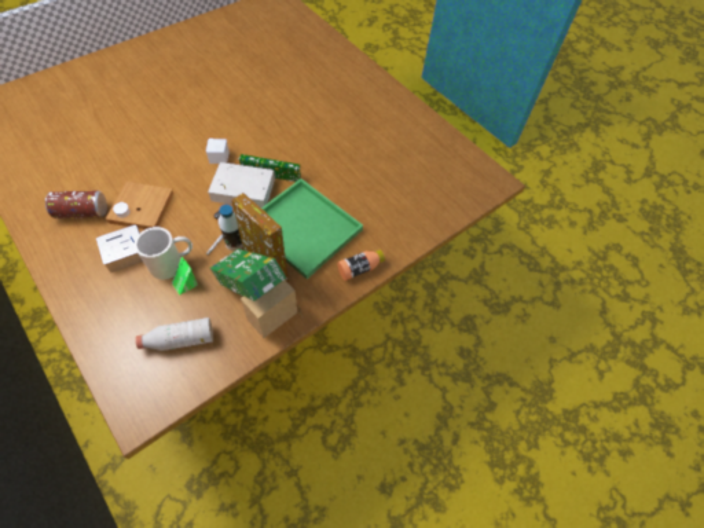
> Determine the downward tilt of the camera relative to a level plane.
58°.
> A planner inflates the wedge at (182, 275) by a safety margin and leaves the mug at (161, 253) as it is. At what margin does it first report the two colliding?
13 mm.
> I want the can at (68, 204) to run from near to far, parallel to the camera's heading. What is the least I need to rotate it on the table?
81°.
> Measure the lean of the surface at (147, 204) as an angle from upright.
89°.
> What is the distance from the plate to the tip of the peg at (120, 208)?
18 mm.
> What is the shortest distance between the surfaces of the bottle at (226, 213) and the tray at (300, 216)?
25 mm.
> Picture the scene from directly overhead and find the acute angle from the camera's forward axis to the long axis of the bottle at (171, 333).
73°.
